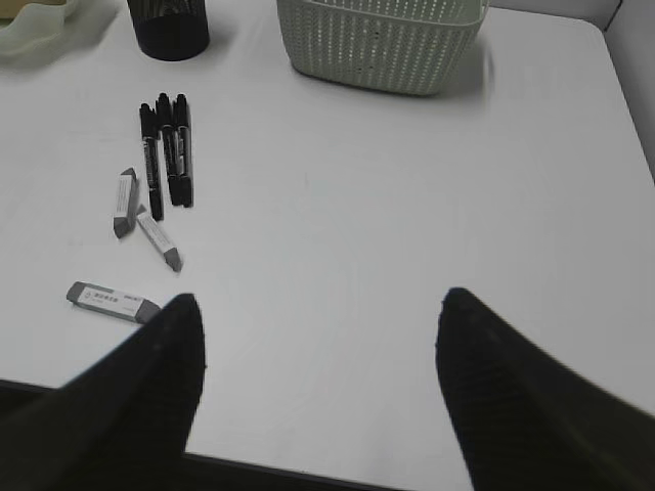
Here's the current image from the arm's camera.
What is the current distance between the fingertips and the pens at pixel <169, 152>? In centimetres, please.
~36.0 cm
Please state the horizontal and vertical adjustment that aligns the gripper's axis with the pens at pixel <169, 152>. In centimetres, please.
left 13.0 cm, down 5.0 cm
